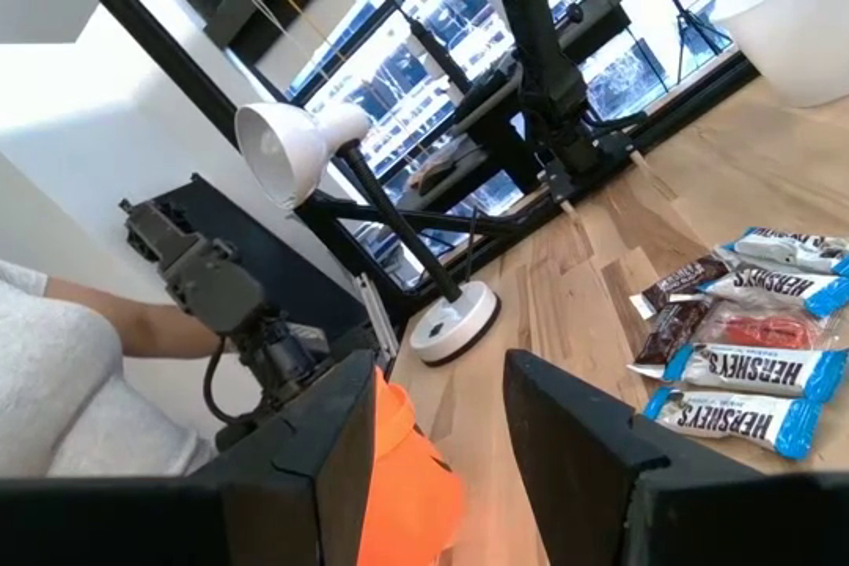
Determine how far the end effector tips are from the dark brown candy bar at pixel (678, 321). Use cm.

The gap between the jaw tips and the dark brown candy bar at pixel (678, 321) is about 32.3 centimeters.

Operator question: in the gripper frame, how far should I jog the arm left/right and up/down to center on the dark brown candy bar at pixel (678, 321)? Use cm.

The sideways and vertical offset from the gripper's axis to the dark brown candy bar at pixel (678, 321) is 19.3 centimeters right and 9.9 centimeters down.

